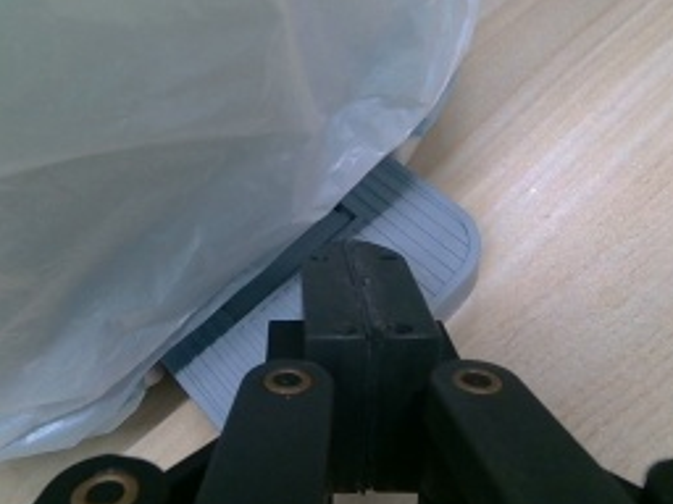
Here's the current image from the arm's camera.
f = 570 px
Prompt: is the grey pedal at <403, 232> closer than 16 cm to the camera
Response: Yes

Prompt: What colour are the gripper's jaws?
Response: The gripper's jaws are black.

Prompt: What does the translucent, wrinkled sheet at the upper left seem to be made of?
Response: Thin plastic

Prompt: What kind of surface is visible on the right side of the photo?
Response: It is a flat, light surface with a wood-grain look.

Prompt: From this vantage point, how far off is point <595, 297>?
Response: 11.6 cm

